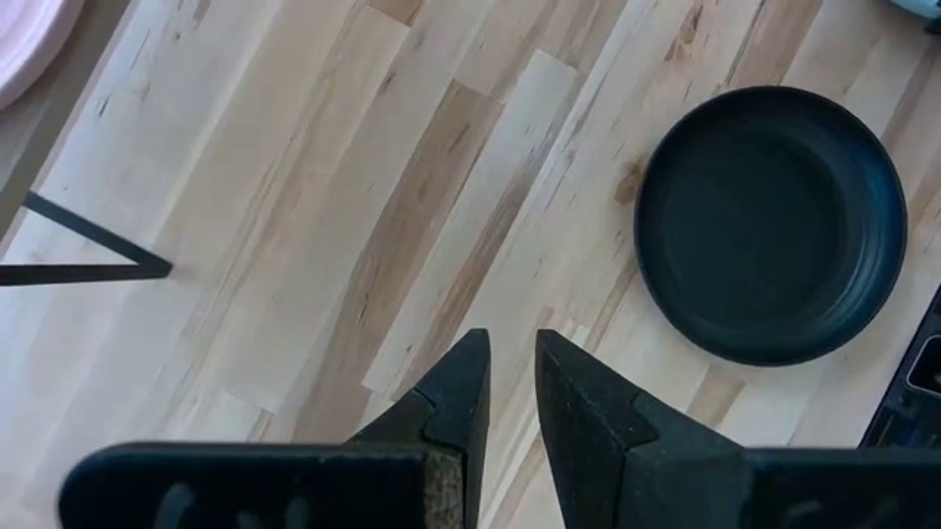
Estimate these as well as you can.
Prompt: What's the along-axis gap between the gripper tips and the black plate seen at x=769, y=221 in m? Leave out the unit.
Response: 0.249

Prompt: Advance the TCP 0.11 m along its approach direction: would it remain short of the shelf legs? True or false?
Response: true

Prompt: Which way, and how far, should the hand shift sideways to be centered on the shelf legs in m? Leave out the unit. Count right as positive.
Response: -0.262

Prompt: how far left-right is the black plate relative to the hand
Measure in m. Leave out the unit. Positive means right.
Response: +0.210

